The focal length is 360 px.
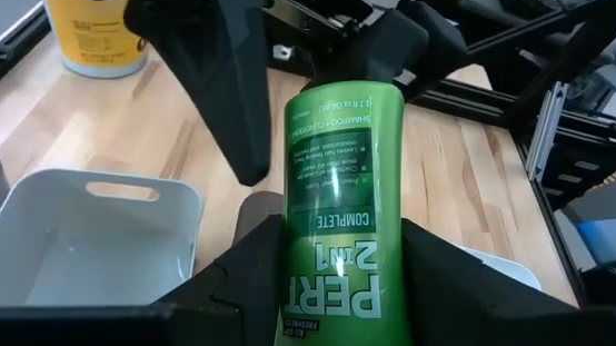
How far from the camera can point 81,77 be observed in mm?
455

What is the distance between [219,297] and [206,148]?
39.3 cm

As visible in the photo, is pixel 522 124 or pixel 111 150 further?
pixel 522 124

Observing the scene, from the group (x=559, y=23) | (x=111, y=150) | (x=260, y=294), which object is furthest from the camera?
(x=559, y=23)

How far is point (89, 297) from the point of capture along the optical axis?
1.024 ft

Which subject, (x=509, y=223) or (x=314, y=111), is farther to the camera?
(x=509, y=223)

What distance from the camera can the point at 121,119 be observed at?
431 mm

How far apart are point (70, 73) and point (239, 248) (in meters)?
0.493

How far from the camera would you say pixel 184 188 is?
0.305 meters

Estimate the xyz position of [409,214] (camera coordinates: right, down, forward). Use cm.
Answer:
(12.8, 5.2, 45.4)

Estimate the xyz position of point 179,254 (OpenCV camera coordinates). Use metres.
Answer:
(-0.124, 0.078, 0.347)

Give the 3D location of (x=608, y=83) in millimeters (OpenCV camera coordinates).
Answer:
(907, -269, 1080)

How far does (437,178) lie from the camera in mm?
505

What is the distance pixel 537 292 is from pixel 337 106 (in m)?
0.059

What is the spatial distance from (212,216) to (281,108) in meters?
0.205

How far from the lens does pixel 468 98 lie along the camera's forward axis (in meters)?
0.621

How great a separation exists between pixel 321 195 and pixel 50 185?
29.2cm

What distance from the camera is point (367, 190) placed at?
88 millimetres

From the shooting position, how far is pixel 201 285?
2.56 inches

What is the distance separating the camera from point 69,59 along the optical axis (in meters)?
0.438

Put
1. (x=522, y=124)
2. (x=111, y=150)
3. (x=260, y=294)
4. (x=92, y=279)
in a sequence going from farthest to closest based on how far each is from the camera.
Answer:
1. (x=522, y=124)
2. (x=111, y=150)
3. (x=92, y=279)
4. (x=260, y=294)

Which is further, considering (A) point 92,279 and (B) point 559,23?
(B) point 559,23
